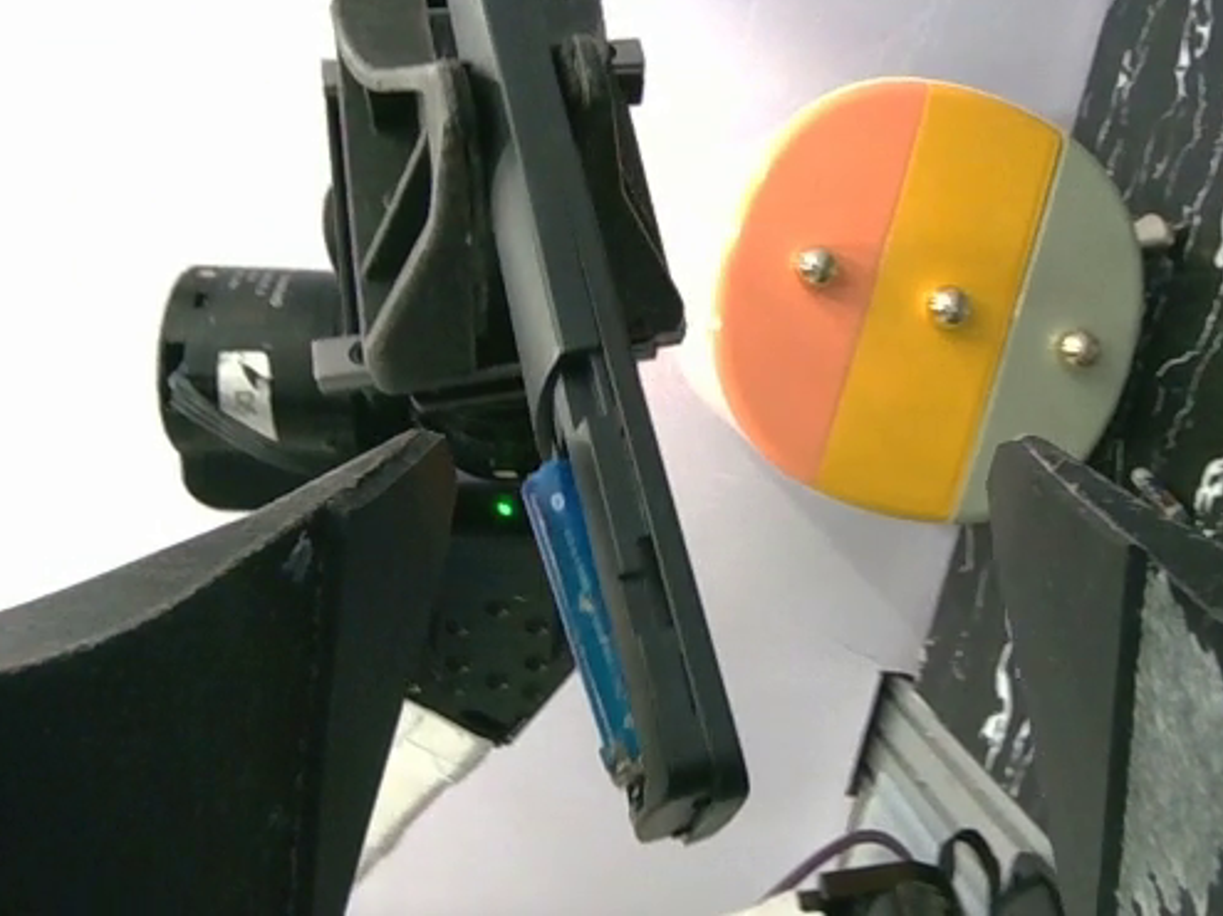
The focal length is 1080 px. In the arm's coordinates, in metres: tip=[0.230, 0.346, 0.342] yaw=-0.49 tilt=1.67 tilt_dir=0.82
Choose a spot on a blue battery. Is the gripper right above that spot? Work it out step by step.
Blue battery: at (548, 488)
Where the gripper would land: (715, 459)
Offset right in the image: about -0.009 m
Offset up in the image: about -0.005 m
Image right, in the arm's axes = (cos(yaw), sin(yaw)) = (cos(-0.49), sin(-0.49)) = (0.882, -0.471)
Image up, in the arm's axes = (-sin(yaw), cos(yaw)) = (0.471, 0.882)
Move = offset right * image right + offset up * image up = -0.009 * (0.882, -0.471) + (-0.005) * (0.471, 0.882) = (-0.010, 0.000) m
New position = tip + move = (0.230, 0.346) + (-0.010, 0.000) = (0.220, 0.346) m
Length of the move = sqrt((-0.010)^2 + 0.000^2) = 0.010 m
Lined up (within 0.02 m)? 0.010 < 0.02, so yes
